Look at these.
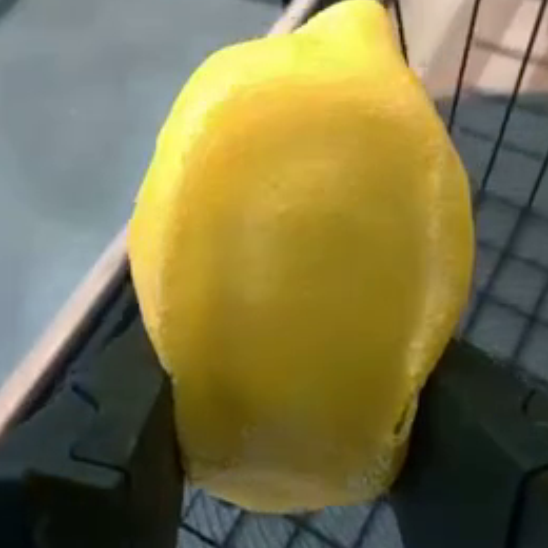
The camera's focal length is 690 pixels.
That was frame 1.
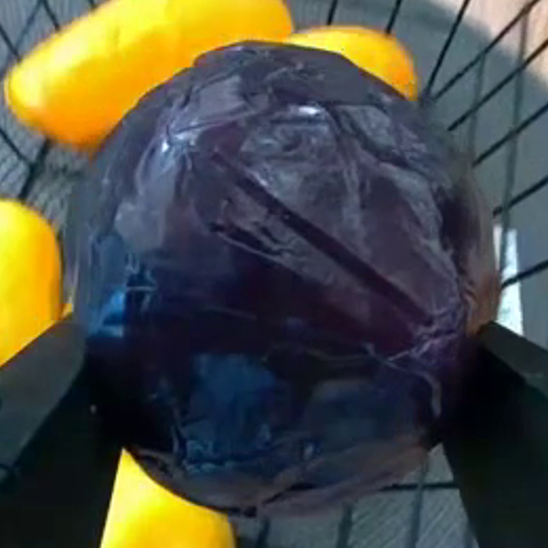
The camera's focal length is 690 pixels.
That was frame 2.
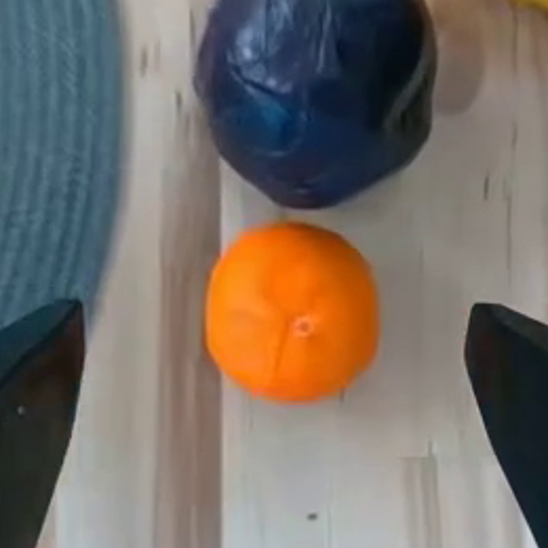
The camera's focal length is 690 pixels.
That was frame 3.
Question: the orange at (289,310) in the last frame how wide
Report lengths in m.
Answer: 0.041 metres.

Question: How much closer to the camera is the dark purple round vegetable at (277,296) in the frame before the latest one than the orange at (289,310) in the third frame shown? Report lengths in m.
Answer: 0.079 metres.

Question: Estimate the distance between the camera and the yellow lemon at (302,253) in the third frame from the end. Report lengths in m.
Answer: 0.080 metres.

